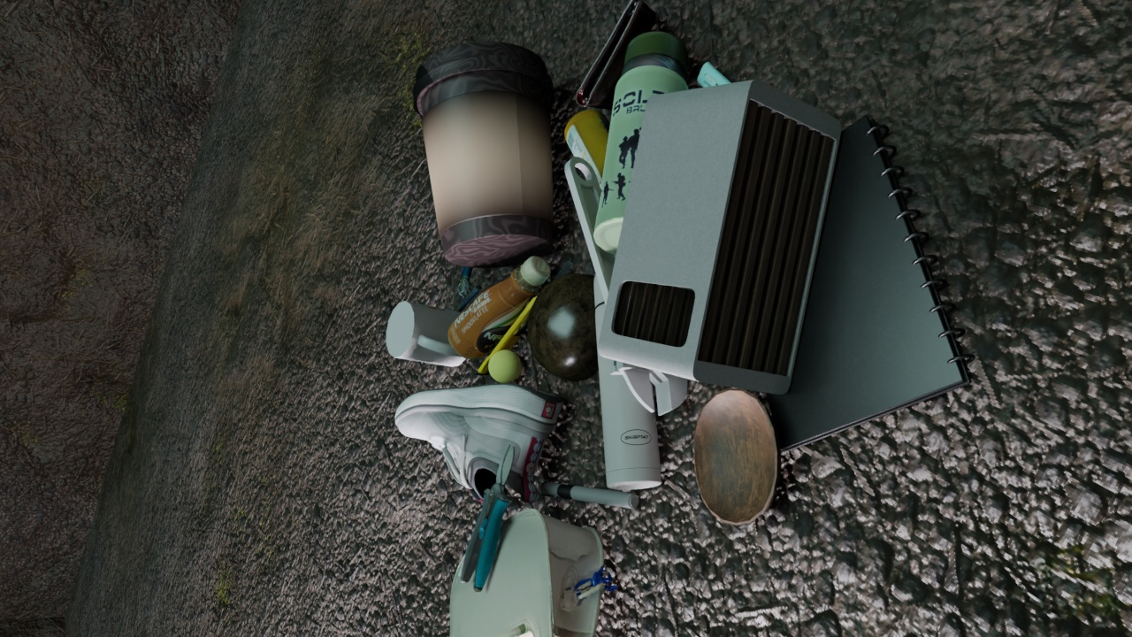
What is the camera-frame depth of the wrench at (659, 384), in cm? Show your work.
Opposite edges: (564, 169), (671, 411)
Real span parallel to the image plane ≈ 25.7 cm
Apparent span = √((671 − 564)² + (411 − 169)²) = 265 px
Focal length ≈ 810 px
Depth = focal length × real span / apparent span = 810 × 25.7 / 265 = 78.6 cm
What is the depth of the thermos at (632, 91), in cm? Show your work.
Opposite edges: (666, 32), (600, 248)
Real span parallel to the image plane ≈ 22.2 cm
Apparent span = √((666 − 600)² + (248 − 32)²) = 226 px
Depth = focal length × real span / apparent span = 810 × 22.2 / 226 = 79.6 cm
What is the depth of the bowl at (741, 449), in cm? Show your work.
Opposite edges: (728, 389), (740, 525)
Real span parallel to the image plane ≈ 11.6 cm
Apparent span = √((740 − 728)² + (525 − 389)²) = 137 px
Depth = focal length × real span / apparent span = 810 × 11.6 / 137 = 68.6 cm
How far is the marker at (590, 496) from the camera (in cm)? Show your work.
Opposite edges: (541, 486), (639, 502)
Real span parallel to the image plane ≈ 10.3 cm
Apparent span = √((639 − 541)² + (502 − 486)²) = 99 px
Depth = focal length × real span / apparent span = 810 × 10.3 / 99 = 84.3 cm
